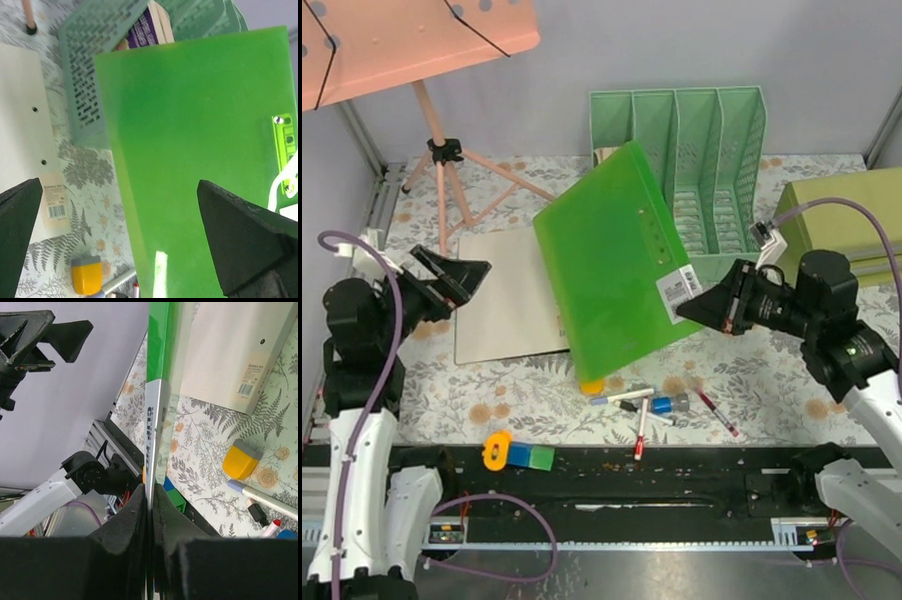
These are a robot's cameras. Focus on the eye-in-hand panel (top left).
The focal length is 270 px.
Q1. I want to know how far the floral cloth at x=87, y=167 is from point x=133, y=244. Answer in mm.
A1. 211

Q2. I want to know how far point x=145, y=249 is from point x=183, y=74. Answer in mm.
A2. 205

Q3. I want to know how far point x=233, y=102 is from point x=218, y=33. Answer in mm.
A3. 324

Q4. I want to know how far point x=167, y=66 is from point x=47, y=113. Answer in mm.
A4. 237

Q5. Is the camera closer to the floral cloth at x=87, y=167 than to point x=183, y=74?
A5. no

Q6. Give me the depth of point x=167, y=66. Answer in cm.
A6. 31.0

